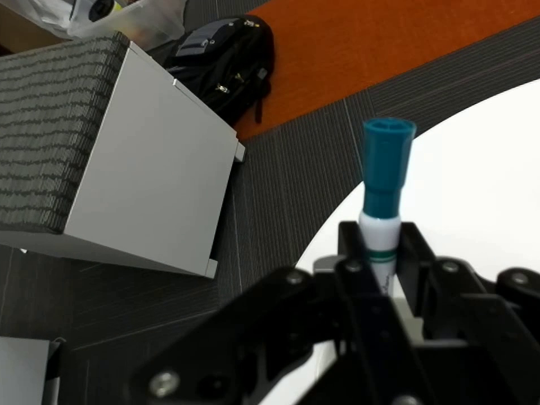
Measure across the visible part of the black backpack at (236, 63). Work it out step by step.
True size ≈ 33.2 cm
Opposite edges: (196, 29), (269, 92)
Size in the image = √((269 - 196)² + (92 - 29)²) = 96 px
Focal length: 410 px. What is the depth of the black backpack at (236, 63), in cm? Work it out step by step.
Distance from the camera = focal length × true size / size in the image = 410 × 33.2 / 96 = 141.8 cm
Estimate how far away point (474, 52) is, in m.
1.143
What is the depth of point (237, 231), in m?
1.255
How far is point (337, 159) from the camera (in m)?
1.203
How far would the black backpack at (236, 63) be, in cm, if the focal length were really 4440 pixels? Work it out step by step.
Distance from the camera = focal length × true size / size in the image = 4440 × 33.2 / 96 = 1535.5 cm
